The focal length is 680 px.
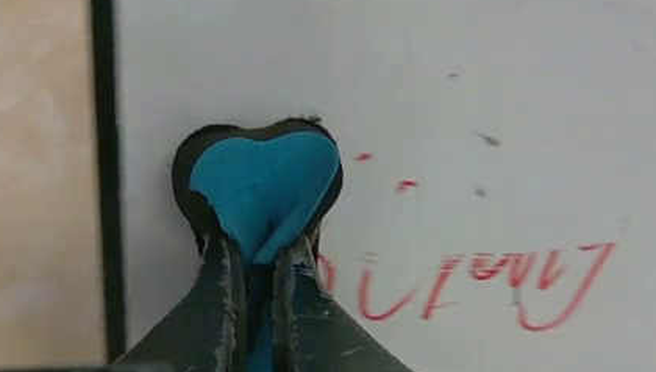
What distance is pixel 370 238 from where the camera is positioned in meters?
0.177

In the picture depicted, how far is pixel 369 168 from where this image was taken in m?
0.169

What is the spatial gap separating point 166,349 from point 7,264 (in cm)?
20.6

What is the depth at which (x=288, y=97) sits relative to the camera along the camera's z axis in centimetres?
15.8

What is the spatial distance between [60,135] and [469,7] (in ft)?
0.664

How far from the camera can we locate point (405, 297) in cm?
18.7

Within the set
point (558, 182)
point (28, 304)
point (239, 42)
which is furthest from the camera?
point (28, 304)

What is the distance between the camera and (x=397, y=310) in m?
0.189

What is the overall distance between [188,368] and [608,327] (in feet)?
0.512

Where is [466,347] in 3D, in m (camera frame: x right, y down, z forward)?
(0.038, 0.046, 0.197)

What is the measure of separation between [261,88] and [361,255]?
0.173 ft

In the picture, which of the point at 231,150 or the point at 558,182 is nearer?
the point at 231,150

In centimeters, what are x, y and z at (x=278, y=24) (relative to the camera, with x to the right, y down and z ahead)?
(-1.1, -3.6, 15.0)

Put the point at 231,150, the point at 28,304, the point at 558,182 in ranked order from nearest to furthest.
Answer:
the point at 231,150
the point at 558,182
the point at 28,304

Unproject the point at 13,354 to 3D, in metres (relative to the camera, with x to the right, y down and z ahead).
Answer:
(-0.118, 0.063, 0.242)

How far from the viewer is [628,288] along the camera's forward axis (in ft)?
0.636

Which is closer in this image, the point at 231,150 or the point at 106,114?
the point at 231,150

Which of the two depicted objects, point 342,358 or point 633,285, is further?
point 633,285

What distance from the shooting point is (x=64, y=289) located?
0.257 m

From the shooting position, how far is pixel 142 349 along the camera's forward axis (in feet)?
0.272

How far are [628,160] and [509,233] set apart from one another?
3.4 cm

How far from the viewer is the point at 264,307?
0.106 metres
